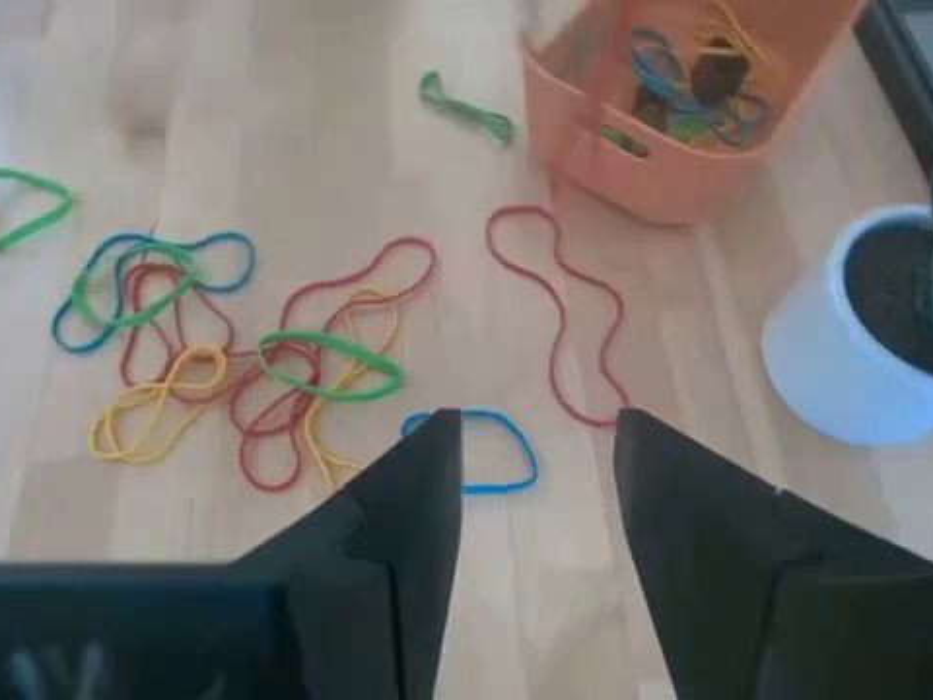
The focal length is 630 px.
(1) Going 3 inches along the direction the fingers point: short of the white pot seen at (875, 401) still?
A: No B: Yes
Solution: B
(2) Determine the axial distance between the fingertips and the orange bin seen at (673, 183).
A: 15.1 inches B: 37.4 inches C: 9.6 inches D: 23.8 inches
Solution: C
(3) Relative to the gripper, is the orange bin on the left?
A: No B: Yes
Solution: A
(4) is the white pot on the gripper's right side
A: Yes B: No
Solution: A
